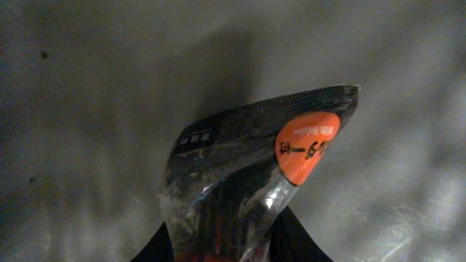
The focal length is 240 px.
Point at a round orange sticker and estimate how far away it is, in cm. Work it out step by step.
Pixel: (308, 133)
Edges: (282, 171), (321, 112)
Span in the image = √((321 - 282)² + (171 - 112)²) = 71 px
True span ≈ 1.9 cm
Depth = focal length · true span / span in the image = 240 · 1.9 / 71 = 6.4 cm
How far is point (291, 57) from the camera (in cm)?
8.8
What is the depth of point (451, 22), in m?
0.085
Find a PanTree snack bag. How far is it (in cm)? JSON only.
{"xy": [248, 152], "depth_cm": 6.7}
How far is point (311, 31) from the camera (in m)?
0.086
